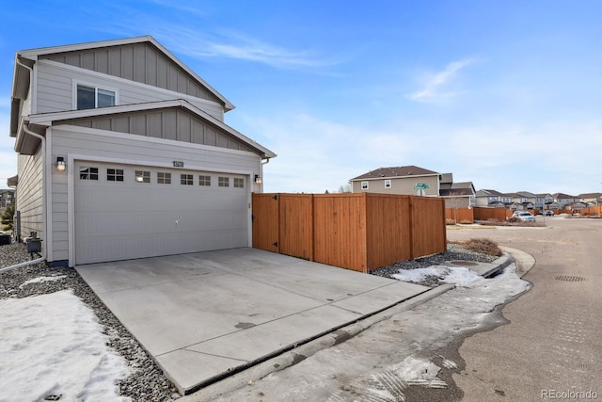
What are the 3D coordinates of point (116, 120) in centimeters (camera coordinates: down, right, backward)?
(-218, -497, -794)

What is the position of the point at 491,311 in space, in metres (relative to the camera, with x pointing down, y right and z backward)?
(1.72, 2.98, -4.62)

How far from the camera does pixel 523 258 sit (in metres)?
9.86

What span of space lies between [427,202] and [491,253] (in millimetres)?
2854

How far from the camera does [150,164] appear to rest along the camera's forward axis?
331 inches

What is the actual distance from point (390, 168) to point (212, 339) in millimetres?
40071

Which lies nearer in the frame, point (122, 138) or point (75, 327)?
point (75, 327)

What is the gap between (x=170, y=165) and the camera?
8781 millimetres

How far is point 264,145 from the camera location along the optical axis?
10.6m

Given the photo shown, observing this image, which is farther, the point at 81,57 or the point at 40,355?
the point at 81,57

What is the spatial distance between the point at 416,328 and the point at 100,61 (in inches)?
477

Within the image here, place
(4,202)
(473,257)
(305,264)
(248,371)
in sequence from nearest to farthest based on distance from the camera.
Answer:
(248,371) → (305,264) → (473,257) → (4,202)

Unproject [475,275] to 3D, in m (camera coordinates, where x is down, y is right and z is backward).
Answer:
(1.76, 4.12, -6.97)

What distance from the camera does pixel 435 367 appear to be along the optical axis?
2875 millimetres

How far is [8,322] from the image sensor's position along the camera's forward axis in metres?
3.70

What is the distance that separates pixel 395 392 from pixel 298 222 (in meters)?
6.38

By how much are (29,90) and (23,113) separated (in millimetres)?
2374

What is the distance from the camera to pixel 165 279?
617 centimetres

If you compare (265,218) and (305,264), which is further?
(265,218)

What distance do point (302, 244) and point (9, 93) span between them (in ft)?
45.1

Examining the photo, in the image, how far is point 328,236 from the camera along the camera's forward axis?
7863 millimetres

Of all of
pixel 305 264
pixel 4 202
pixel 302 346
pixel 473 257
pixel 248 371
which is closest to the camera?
pixel 248 371

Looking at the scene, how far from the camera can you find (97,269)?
6.92 m
